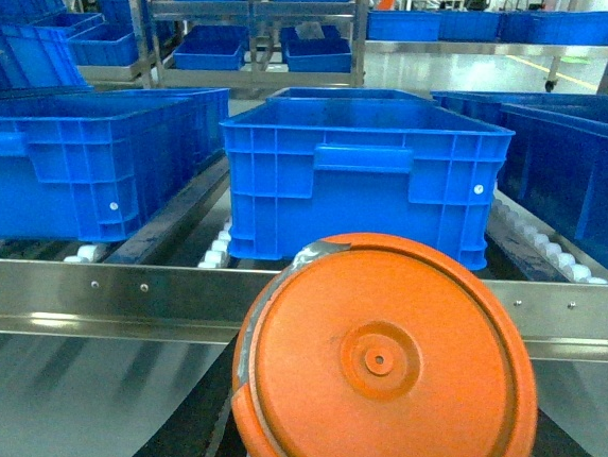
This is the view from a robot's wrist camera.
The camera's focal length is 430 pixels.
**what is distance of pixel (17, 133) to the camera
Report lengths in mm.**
482 mm.

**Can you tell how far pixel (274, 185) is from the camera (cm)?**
46.4 cm.

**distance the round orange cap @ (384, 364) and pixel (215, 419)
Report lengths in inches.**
1.0 in.

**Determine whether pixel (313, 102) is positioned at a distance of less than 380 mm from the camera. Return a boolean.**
False

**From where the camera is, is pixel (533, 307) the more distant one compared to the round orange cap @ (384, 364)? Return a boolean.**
True

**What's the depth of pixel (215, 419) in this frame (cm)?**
6.2 cm.

